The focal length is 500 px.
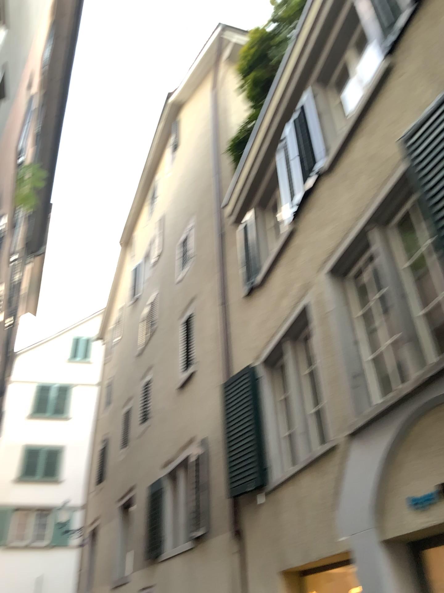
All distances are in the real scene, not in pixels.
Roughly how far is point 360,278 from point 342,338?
1.96ft

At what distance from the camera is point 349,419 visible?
14.6ft

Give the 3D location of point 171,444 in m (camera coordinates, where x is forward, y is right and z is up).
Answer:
(4.08, -0.43, -1.23)

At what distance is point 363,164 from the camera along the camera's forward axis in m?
4.70

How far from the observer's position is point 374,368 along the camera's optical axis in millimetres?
4371

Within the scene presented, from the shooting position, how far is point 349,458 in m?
4.25

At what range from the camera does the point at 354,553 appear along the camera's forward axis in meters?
4.10

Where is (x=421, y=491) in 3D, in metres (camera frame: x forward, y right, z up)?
(3.37, 1.34, -1.33)

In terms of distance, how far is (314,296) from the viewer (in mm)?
4996

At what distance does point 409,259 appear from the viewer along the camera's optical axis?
13.4ft

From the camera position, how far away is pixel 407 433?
11.9 ft

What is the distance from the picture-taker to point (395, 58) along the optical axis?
4426 millimetres

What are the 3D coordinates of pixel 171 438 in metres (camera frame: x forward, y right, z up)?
(4.17, -0.44, -1.20)

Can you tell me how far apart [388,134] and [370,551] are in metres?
3.42
